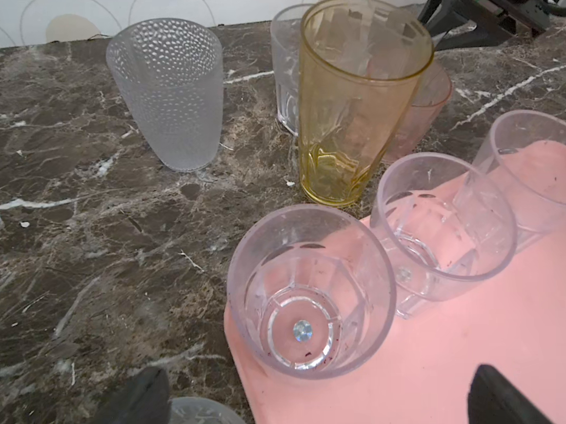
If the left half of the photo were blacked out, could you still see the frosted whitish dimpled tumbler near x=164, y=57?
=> no
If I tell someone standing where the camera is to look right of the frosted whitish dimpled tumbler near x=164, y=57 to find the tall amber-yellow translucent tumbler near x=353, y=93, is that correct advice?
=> yes
